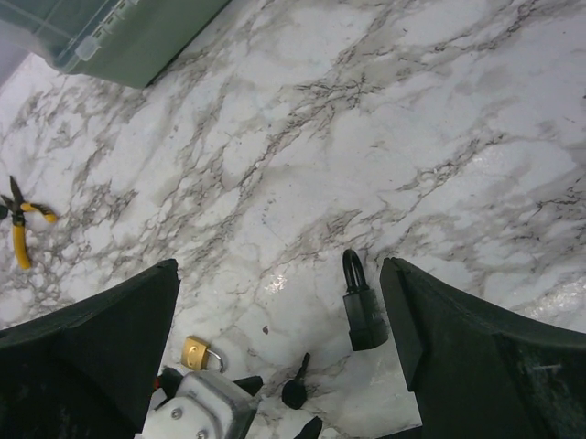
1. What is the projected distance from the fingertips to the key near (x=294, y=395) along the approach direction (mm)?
Roughly 24 millimeters.
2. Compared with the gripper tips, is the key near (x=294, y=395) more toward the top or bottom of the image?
The key near (x=294, y=395) is nearer the bottom of the image than the gripper tips.
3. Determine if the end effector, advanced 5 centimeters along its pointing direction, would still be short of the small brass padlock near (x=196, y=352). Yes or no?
yes
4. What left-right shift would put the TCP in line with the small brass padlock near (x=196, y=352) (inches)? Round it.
Should be 4 inches left.
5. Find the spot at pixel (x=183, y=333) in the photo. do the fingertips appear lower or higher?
In the photo, the fingertips appear higher than the spot at pixel (x=183, y=333).
